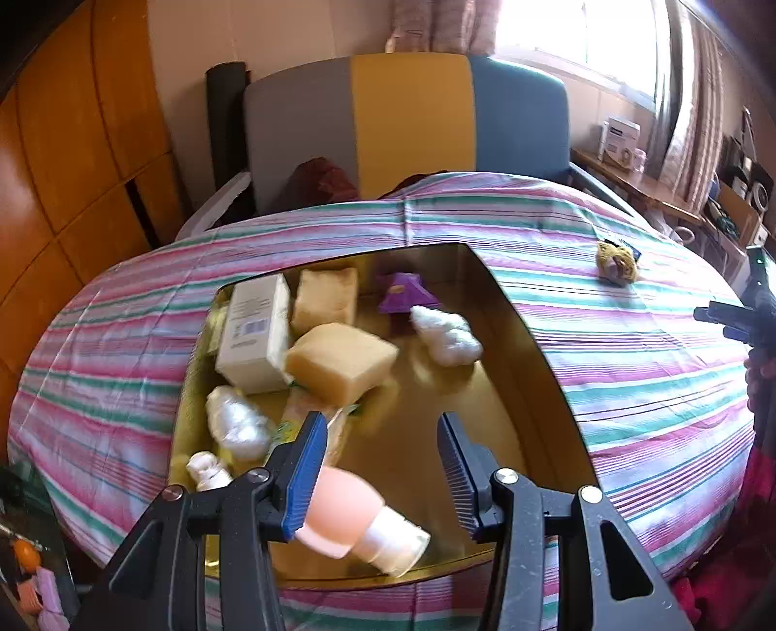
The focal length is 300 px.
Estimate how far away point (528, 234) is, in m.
0.411
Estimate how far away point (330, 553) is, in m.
0.123
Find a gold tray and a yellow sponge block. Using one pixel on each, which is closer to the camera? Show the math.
Gold tray: at (508, 399), depth ≈ 23.0 cm
Yellow sponge block: at (338, 360), depth ≈ 20.5 cm
Comparison: 20.5 < 23.0
Closer to the camera: yellow sponge block
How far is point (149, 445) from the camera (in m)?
0.217
